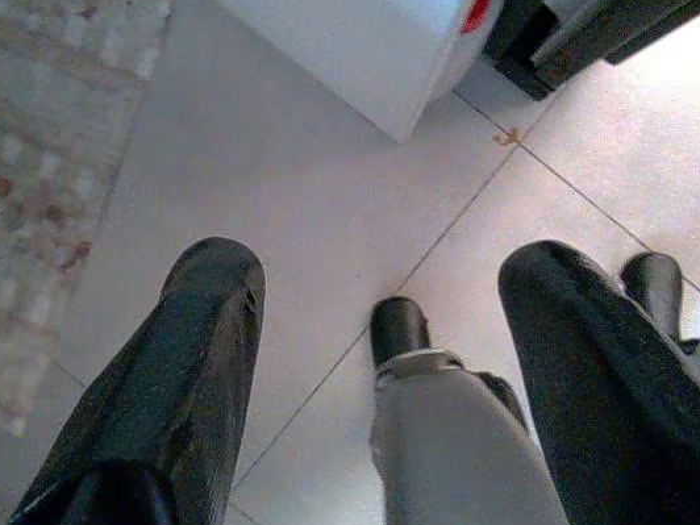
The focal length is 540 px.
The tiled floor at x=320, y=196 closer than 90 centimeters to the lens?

Yes.

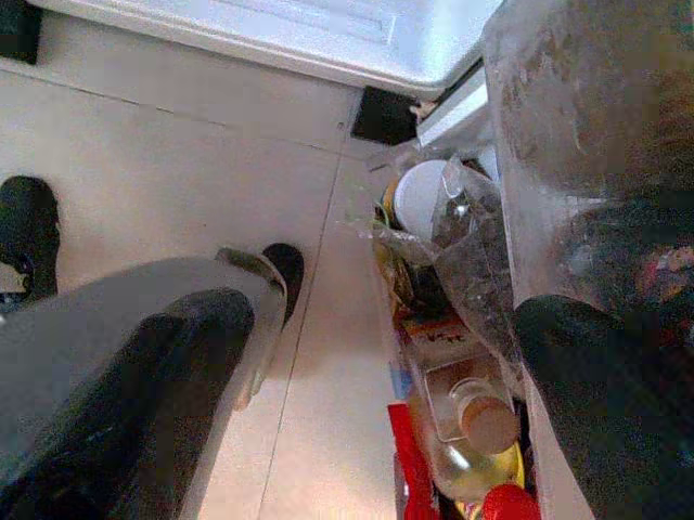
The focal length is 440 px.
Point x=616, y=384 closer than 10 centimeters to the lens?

Yes.

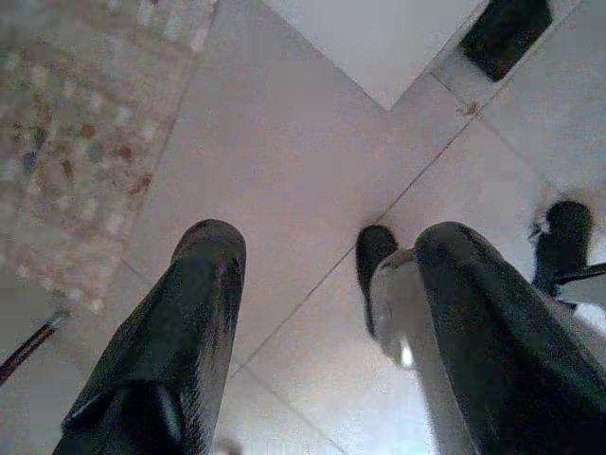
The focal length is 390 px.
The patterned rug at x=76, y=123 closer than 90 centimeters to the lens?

Yes.

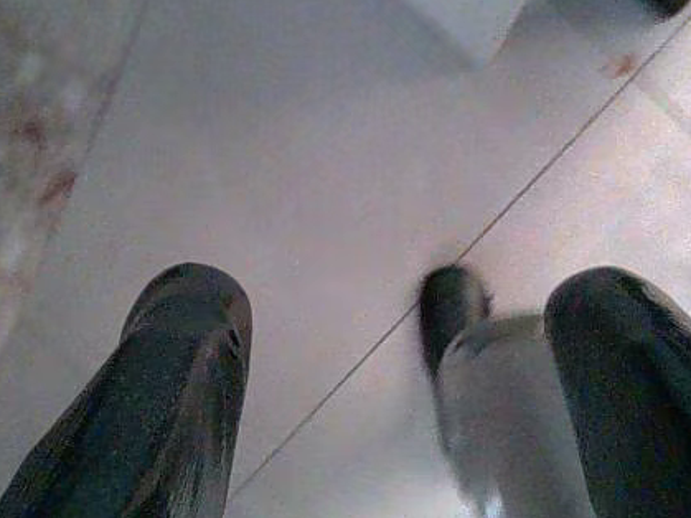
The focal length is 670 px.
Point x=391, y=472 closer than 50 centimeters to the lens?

No.

